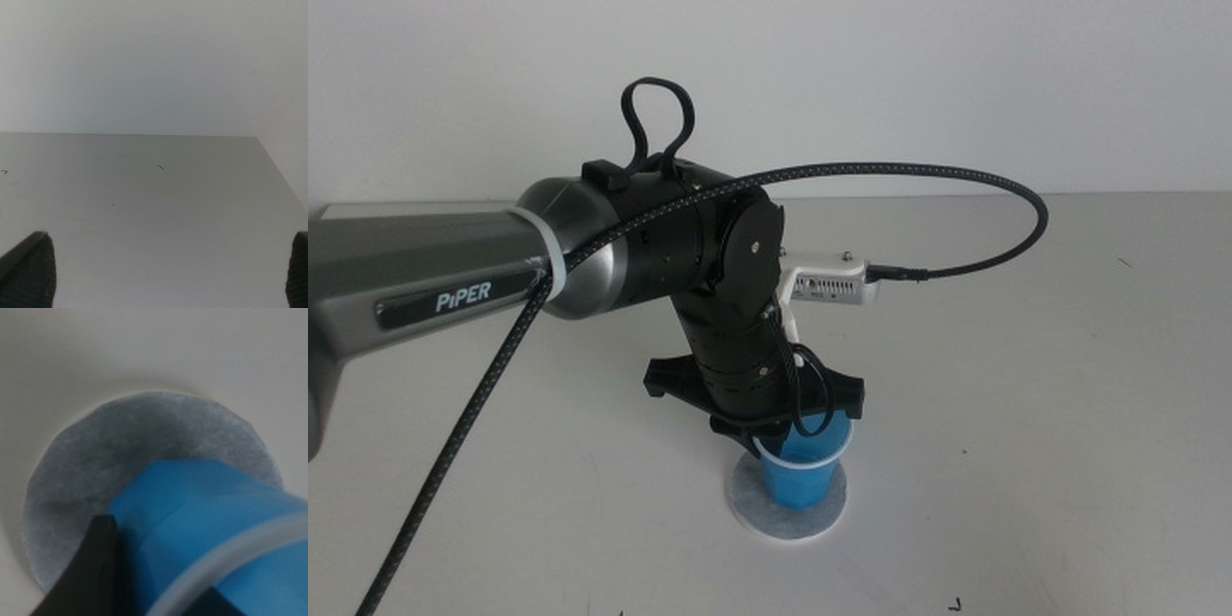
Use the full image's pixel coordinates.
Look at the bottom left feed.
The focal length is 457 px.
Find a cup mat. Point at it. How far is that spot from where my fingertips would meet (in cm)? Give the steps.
Where the fingertips would meet: at (134, 546), depth: about 11.9 cm
Cup mat: at (115, 458), depth: about 14.1 cm
Forward = object depth - fingertip depth = 14.1 - 11.9 = 2.2 cm
Right of the fingertips: about -0.5 cm
Down from the fingertips: about -2.2 cm
Distance = sqrt(forward^2 + right^2 + down^2) = sqrt(2.2^2 + (-0.5)^2 + (-2.2)^2) = 3.2 cm
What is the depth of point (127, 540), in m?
0.10
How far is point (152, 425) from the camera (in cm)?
14.1
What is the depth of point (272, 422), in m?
0.15
